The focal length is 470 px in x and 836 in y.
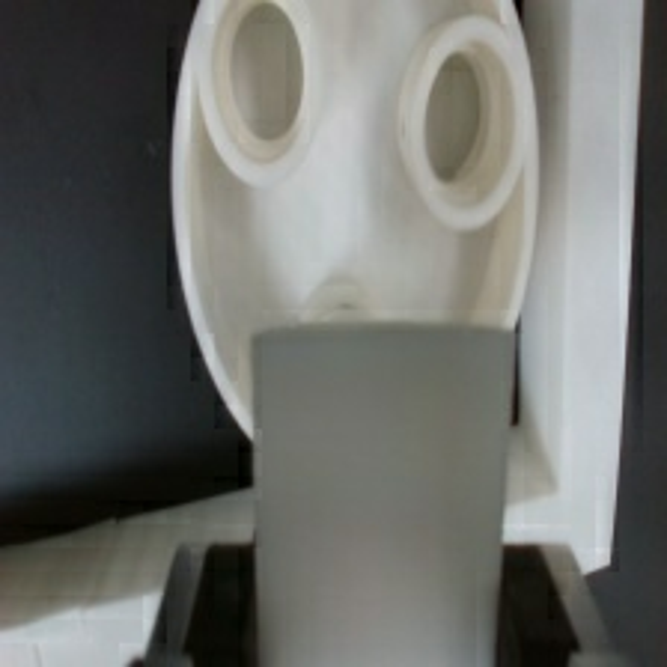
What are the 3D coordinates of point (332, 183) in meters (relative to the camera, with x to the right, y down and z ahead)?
(-0.002, -0.026, 0.150)

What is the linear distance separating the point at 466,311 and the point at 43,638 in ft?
0.479

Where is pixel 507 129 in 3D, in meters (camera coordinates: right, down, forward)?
(0.052, -0.034, 0.145)

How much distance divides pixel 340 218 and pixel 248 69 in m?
0.039

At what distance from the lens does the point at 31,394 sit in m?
0.162

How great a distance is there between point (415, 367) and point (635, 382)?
5.74 inches

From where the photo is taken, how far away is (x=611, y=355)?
5.63 inches

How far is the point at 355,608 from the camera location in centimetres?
7.5

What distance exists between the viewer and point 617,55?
128 millimetres

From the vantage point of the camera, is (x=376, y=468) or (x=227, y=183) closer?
(x=376, y=468)

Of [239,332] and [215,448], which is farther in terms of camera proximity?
[215,448]

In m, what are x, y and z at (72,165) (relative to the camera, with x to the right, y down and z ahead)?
(-0.084, -0.029, 0.150)

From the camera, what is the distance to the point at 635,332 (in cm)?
17.6

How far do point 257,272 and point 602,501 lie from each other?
0.390 ft

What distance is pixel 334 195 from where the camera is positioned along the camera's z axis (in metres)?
0.151

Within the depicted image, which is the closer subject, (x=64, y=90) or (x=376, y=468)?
(x=376, y=468)

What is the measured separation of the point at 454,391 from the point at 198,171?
0.091 m

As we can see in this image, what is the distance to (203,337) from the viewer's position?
0.137 metres

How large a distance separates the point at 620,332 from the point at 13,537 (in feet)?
0.684

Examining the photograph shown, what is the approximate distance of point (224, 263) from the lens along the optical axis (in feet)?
0.477

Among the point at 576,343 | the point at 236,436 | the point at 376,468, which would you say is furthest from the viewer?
the point at 236,436

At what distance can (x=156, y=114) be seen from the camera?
14.9 centimetres

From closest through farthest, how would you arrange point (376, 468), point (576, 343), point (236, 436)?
point (376, 468), point (576, 343), point (236, 436)
